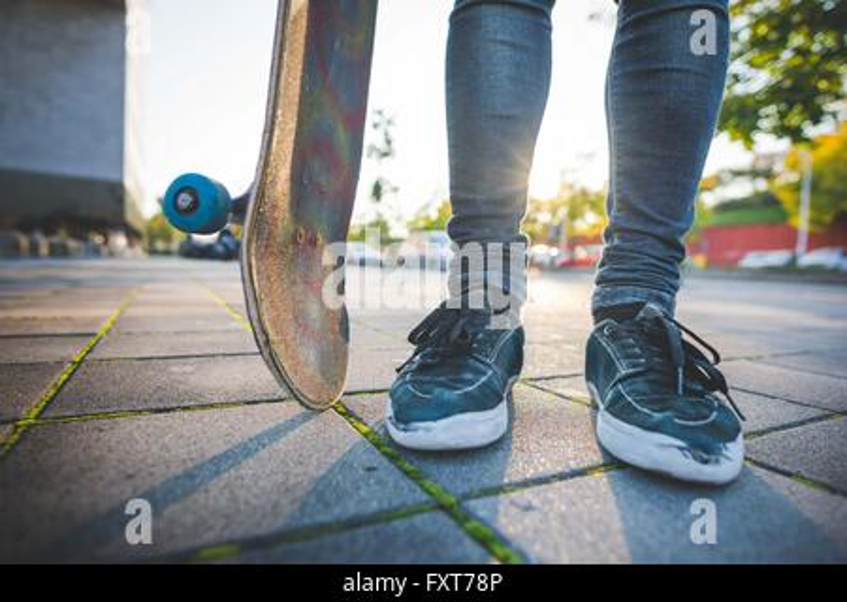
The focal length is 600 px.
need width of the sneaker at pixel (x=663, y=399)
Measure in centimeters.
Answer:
roughly 11.4 centimeters
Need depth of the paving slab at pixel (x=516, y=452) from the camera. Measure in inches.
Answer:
Roughly 17.9 inches from the viewpoint.
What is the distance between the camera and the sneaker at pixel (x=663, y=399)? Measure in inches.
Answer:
Close to 18.1 inches.
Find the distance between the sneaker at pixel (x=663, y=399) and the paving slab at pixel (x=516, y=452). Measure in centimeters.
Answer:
Roughly 12.0 centimeters.
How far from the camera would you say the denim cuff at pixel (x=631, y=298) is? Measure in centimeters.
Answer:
I'd say 57.1 centimeters.
